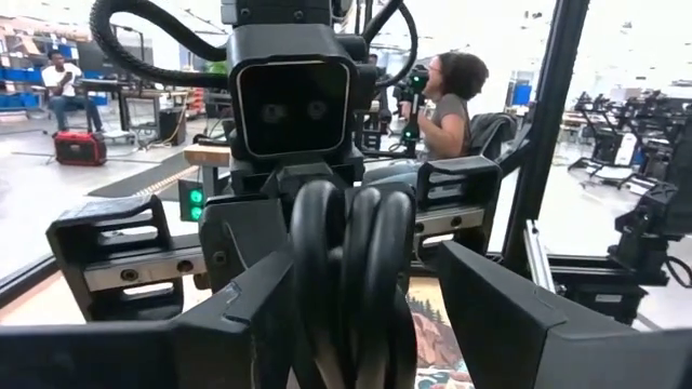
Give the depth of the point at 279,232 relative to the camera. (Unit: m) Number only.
0.138
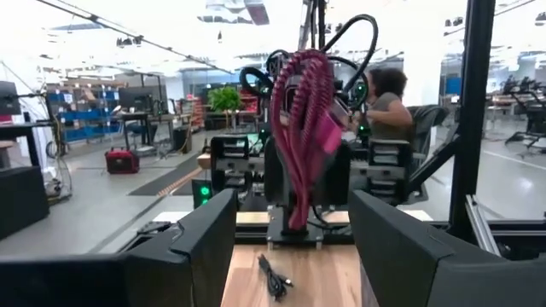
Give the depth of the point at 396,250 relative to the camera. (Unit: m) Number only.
0.074
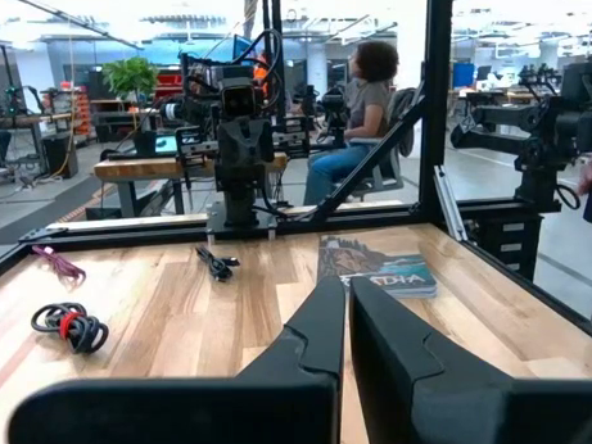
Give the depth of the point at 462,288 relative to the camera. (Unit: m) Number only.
0.527
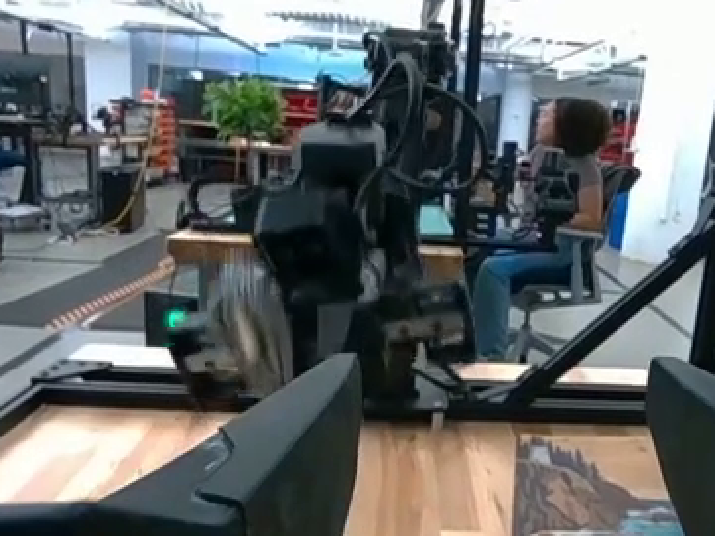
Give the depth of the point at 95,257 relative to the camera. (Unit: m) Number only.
4.825
